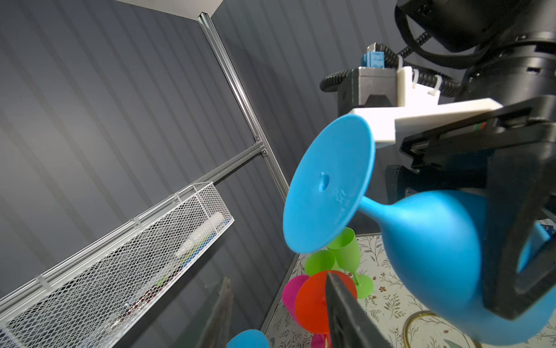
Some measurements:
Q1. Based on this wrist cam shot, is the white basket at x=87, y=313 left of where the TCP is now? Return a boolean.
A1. true

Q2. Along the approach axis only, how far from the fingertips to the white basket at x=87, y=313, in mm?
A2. Something like 113 mm.

